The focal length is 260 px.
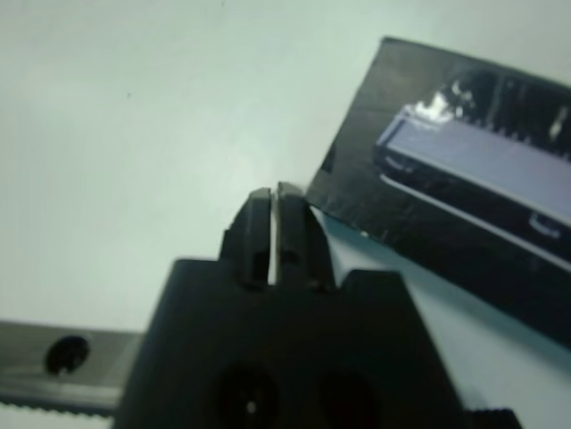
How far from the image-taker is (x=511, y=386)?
0.093 meters

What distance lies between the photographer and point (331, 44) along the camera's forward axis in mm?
112

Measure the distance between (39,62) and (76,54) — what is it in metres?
0.052

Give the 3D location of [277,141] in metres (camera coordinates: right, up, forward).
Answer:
(0.003, 0.035, 0.125)

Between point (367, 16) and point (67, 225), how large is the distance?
0.234m

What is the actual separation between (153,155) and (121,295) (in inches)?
3.82

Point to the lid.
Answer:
(463, 196)

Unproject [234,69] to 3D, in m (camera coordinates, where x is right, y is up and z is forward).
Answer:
(-0.019, 0.074, 0.132)

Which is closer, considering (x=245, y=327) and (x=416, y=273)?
(x=245, y=327)

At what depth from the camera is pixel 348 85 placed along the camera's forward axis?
0.110m

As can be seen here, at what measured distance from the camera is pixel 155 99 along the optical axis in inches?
6.10

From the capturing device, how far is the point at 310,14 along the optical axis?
4.53 inches

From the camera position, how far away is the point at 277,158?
0.125 m

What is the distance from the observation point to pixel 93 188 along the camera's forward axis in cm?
18.4

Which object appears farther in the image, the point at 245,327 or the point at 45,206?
the point at 45,206

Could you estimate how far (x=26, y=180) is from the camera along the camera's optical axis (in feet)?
0.727

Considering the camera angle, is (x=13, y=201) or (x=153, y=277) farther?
(x=13, y=201)

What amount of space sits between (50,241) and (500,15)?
11.88 inches
